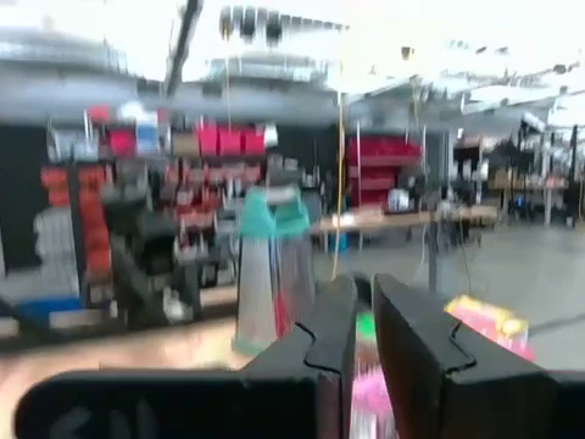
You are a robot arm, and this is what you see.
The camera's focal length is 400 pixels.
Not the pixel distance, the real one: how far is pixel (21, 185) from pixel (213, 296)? 3.71 metres.
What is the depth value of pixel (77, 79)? 4.27 metres.
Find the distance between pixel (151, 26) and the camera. 3.95 metres.
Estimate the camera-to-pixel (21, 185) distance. 3.74 metres.
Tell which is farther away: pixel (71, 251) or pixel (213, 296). Pixel (71, 251).
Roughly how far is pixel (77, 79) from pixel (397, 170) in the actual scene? 3.72 metres.
